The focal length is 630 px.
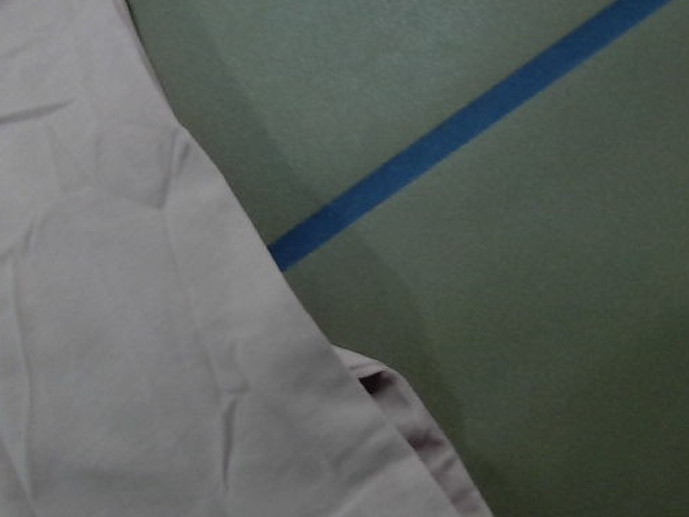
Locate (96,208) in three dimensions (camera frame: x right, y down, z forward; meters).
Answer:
(-0.082, -0.017, 0.210)

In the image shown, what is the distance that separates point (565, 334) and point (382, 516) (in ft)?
0.24

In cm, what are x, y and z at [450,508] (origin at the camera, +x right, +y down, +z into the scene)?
(2.9, 6.8, 17.6)

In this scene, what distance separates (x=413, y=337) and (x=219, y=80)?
107 mm

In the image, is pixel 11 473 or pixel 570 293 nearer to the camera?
pixel 570 293

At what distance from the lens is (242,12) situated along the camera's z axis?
0.21m

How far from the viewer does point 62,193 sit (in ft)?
0.70

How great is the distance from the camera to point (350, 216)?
0.20 m

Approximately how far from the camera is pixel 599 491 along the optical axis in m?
0.17

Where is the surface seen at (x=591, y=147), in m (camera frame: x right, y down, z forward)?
(0.073, -0.033, 0.183)

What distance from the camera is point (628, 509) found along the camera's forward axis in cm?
16.9

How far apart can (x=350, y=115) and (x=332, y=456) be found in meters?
0.10

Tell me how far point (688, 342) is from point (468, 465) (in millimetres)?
69

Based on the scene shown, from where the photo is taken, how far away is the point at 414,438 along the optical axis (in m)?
0.18

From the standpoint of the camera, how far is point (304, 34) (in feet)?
0.68

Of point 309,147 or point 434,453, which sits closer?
point 434,453

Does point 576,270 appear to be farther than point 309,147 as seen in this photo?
No

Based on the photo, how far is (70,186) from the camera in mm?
213

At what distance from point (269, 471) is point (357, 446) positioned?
27mm

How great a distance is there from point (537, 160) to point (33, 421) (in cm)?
17.6

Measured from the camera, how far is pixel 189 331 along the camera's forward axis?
0.20m
